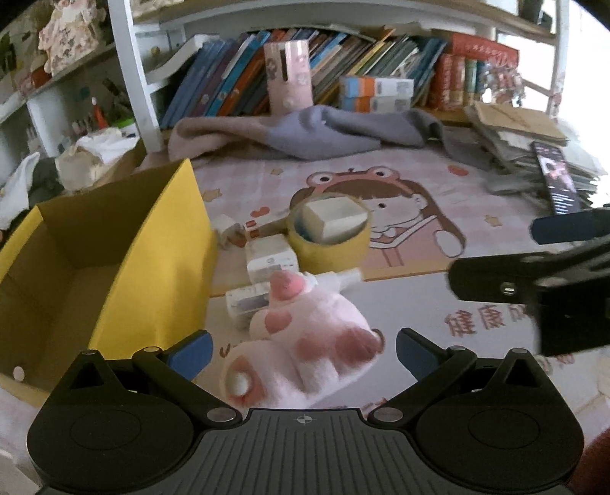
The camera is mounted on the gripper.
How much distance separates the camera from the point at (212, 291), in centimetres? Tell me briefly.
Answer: The depth of the point at (212, 291) is 27.3 cm.
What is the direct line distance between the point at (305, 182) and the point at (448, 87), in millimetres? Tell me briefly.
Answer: The point at (305, 182) and the point at (448, 87) are 457 mm apart.
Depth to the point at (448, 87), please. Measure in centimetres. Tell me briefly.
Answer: The point at (448, 87) appears at a camera distance of 51.2 cm.
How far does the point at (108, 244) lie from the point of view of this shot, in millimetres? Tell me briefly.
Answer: The point at (108, 244) is at a depth of 284 mm.
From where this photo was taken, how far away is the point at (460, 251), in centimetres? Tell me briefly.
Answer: Relative to the camera, the point at (460, 251) sits at a depth of 28.8 cm.
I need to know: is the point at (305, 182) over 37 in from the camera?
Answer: no
